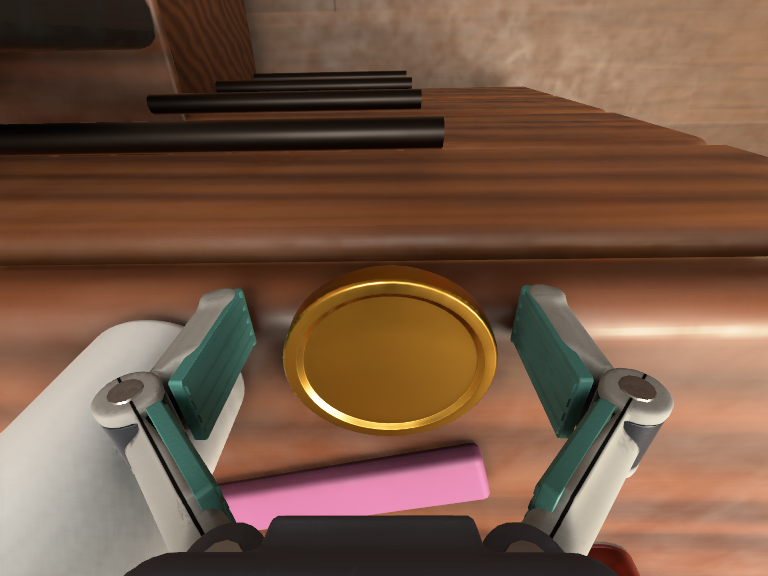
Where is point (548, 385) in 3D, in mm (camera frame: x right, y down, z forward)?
(48, 28, 108)

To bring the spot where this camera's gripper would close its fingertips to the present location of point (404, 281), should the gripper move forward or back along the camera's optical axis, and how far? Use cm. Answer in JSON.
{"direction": "back", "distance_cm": 2.4}

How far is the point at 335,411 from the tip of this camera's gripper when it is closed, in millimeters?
45

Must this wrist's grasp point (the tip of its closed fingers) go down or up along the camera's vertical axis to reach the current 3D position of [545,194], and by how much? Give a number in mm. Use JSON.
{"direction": "up", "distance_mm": 70}

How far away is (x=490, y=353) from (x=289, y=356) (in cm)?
6.9

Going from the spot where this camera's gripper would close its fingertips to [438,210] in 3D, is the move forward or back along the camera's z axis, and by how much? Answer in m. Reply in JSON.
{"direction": "forward", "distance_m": 0.085}

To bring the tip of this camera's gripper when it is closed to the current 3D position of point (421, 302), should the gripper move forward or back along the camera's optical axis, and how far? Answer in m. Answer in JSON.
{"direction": "back", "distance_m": 0.018}

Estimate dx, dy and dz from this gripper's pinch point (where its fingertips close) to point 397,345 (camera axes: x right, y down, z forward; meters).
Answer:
(0.005, 0.011, -0.008)

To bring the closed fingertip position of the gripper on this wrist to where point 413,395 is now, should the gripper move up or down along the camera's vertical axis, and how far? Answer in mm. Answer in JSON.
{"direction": "down", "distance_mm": 32}

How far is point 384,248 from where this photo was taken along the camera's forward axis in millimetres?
209

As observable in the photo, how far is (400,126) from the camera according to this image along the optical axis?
255 mm

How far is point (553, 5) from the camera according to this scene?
85.5 cm

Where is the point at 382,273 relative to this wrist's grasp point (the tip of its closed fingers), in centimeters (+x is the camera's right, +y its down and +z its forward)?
(0.0, -1.4, -2.1)

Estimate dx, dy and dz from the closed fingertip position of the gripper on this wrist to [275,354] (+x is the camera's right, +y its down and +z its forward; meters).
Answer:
(-0.043, 0.017, 0.012)

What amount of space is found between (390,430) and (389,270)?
0.072 m

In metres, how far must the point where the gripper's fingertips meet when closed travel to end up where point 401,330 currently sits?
0.014

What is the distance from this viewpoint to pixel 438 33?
0.886m

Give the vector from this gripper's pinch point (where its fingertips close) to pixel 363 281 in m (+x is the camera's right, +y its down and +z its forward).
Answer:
(-0.006, -0.011, -0.023)

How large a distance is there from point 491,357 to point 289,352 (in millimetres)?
70

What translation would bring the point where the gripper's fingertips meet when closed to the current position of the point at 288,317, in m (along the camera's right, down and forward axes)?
(-0.036, 0.002, 0.006)
